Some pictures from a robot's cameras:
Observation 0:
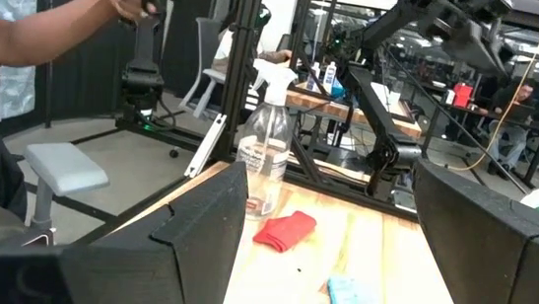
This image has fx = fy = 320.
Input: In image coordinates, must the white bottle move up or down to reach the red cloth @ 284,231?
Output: down
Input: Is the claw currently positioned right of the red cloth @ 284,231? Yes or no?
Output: yes
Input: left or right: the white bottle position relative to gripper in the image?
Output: left
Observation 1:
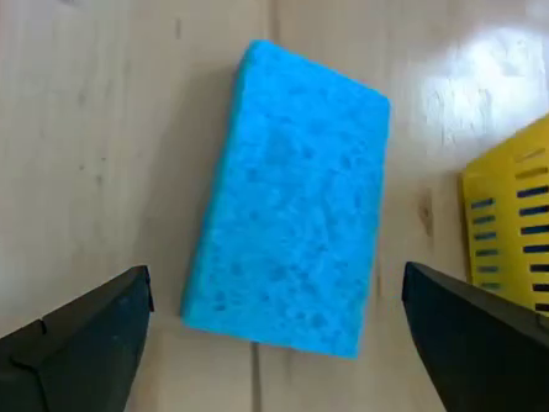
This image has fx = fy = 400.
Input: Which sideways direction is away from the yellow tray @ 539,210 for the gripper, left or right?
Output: left
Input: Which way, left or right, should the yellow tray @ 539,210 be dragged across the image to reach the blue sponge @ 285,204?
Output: left
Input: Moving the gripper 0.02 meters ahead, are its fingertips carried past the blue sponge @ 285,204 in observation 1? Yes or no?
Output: no
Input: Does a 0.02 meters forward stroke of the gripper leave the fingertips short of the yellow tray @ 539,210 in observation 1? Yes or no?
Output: yes
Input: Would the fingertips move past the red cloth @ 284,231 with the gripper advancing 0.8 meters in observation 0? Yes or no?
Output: yes
